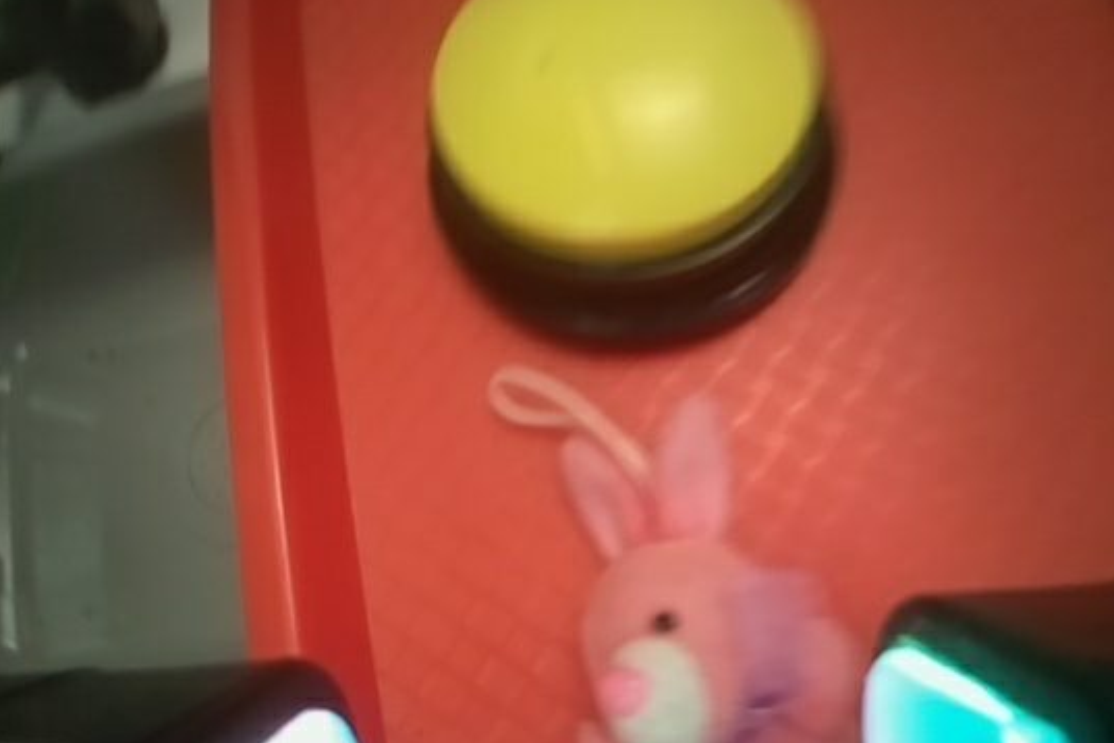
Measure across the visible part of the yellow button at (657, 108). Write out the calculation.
True span ≈ 7.0 cm
Edge pixels: (432, 108), (818, 108)
Span in pixels = 818 − 432 = 386 px
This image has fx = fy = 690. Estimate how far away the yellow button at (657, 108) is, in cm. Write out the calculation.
Distance from the camera = focal length × true span ÷ span in pixels = 690 × 7.0 ÷ 386 = 12.5 cm
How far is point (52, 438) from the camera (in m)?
0.166
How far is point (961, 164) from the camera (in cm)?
14.9
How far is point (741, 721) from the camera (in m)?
0.102
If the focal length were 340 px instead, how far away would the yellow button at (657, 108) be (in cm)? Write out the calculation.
Distance from the camera = focal length × true span ÷ span in pixels = 340 × 7.0 ÷ 386 = 6.2 cm
